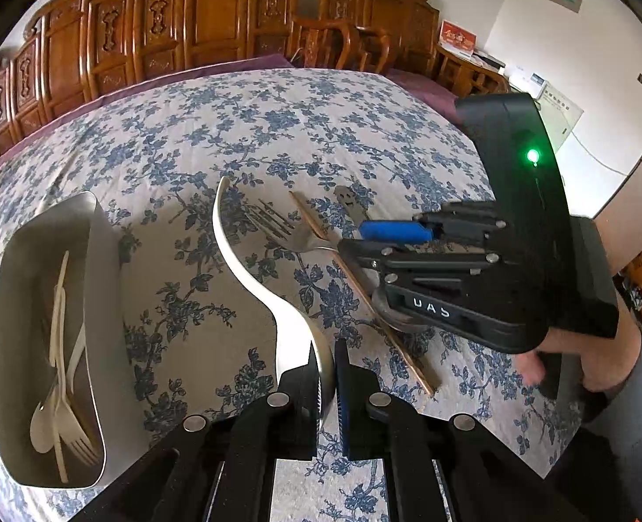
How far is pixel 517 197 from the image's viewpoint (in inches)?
2.93

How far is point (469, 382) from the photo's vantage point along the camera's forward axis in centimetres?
16.7

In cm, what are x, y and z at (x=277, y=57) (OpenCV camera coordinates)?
(-18.7, -85.5, 88.7)

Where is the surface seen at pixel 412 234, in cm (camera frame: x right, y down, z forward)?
(6.4, -1.9, 18.2)

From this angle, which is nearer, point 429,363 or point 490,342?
point 490,342

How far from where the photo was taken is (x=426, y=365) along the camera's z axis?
173 mm

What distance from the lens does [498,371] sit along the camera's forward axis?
0.175m

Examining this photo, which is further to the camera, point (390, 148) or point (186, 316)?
point (390, 148)

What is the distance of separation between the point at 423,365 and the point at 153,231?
244mm

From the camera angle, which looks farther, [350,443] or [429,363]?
[429,363]

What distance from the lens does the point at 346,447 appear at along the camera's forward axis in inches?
2.38

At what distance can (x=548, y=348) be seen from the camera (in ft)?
0.296

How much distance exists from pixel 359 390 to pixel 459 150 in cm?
44.5

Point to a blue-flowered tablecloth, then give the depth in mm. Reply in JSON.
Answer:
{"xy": [285, 126], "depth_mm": 329}

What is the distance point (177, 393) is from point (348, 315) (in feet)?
0.423

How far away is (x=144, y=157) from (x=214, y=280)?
0.701 ft

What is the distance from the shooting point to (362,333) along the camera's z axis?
18.1cm

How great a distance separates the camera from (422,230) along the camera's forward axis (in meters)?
0.177
